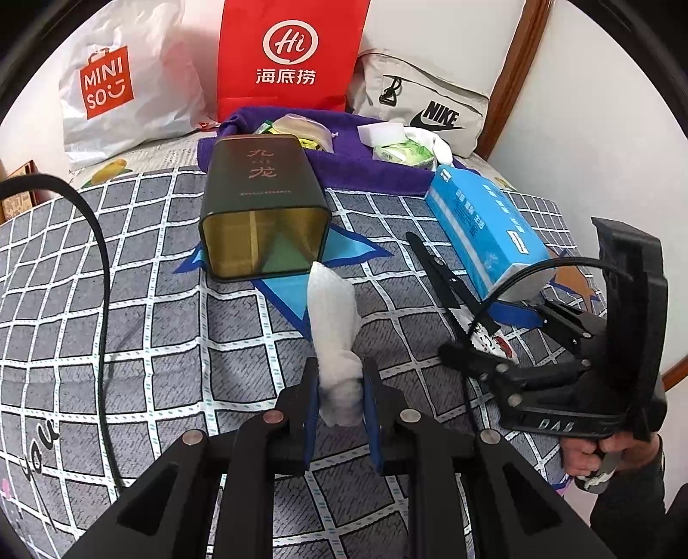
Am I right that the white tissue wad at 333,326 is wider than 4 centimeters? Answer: No
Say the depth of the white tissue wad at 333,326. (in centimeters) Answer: Around 12.7 centimeters
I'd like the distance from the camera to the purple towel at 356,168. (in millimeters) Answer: Around 252 millimeters
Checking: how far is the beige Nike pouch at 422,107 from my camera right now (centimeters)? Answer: Around 38.3 centimeters
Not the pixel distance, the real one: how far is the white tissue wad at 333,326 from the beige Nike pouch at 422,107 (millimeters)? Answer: Around 479 millimeters
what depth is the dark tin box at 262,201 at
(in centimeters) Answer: Around 13.9 centimeters
